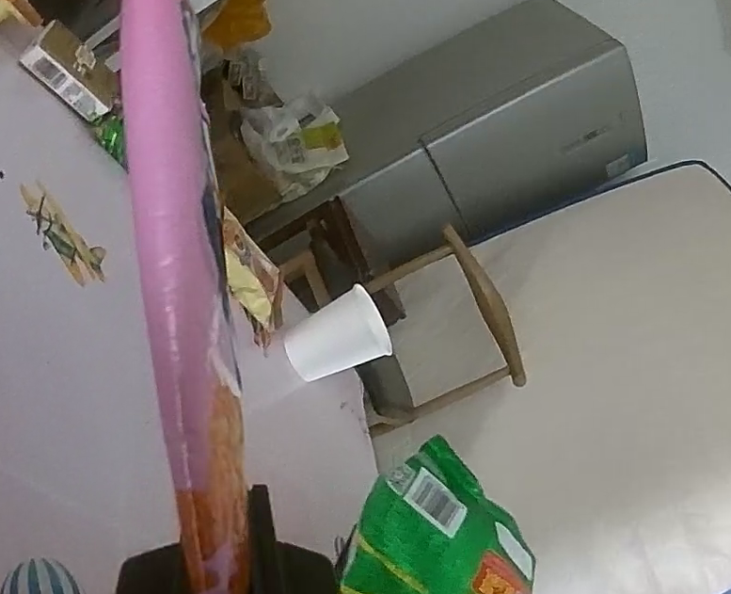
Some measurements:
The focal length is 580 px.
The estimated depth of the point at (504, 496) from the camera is 5 ft.
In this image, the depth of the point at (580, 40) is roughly 6 ft.
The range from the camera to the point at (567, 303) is 6 ft.
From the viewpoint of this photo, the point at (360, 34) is 7 ft away.
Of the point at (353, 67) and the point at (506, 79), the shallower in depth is the point at (506, 79).
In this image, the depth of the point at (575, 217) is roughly 7 ft.
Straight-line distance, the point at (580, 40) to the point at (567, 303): 3 ft.
